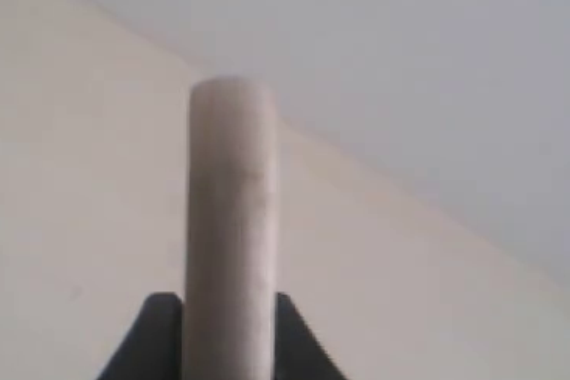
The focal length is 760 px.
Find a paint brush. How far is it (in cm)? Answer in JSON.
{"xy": [230, 199], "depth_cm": 8.9}
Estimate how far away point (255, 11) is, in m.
0.544
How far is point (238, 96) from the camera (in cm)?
9.2
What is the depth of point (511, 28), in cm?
52.9
